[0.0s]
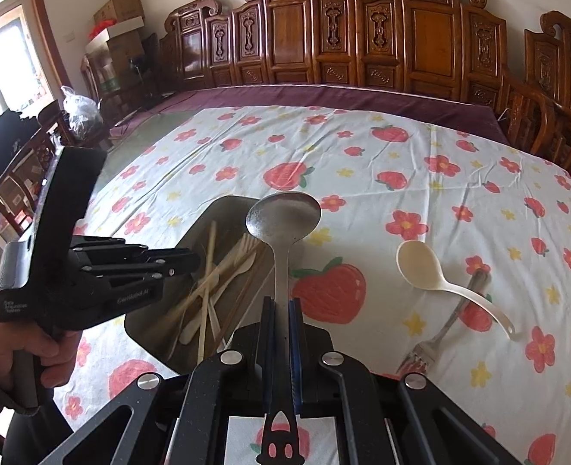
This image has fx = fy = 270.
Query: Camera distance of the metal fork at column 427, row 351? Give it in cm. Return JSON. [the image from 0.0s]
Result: {"answer_cm": 21.1}
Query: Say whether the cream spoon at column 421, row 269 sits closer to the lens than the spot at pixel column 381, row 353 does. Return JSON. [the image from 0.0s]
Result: {"answer": false}
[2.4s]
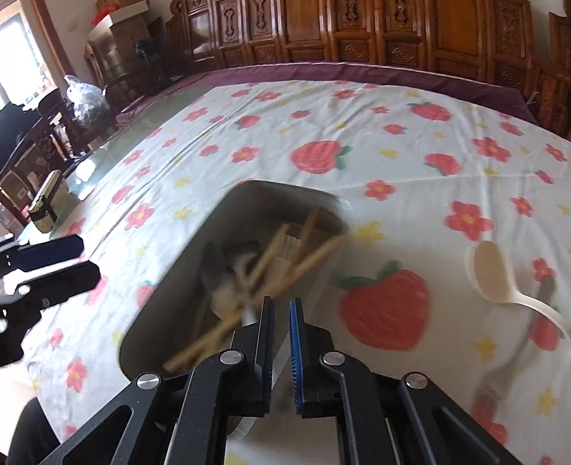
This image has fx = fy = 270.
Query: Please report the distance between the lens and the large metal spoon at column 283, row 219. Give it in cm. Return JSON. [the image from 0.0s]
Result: {"answer_cm": 14.6}
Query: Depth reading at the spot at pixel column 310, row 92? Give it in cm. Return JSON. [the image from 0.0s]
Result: {"answer_cm": 104.3}
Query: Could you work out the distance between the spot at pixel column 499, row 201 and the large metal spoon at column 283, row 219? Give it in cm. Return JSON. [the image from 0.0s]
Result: {"answer_cm": 39.2}
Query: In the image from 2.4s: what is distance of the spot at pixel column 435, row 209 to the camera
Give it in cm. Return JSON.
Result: {"answer_cm": 25.4}
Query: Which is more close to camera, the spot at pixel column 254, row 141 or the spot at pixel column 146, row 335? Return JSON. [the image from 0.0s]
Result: {"answer": "spot at pixel column 146, row 335"}
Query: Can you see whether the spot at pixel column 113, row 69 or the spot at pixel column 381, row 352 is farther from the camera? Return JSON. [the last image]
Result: {"answer": "spot at pixel column 113, row 69"}
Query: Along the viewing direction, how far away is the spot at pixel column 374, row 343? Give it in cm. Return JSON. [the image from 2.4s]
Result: {"answer_cm": 18.5}
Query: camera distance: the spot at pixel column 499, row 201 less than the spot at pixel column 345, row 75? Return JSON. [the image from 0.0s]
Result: {"answer": true}
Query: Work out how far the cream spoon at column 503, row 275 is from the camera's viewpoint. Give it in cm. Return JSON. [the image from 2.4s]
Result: {"answer_cm": 17.7}
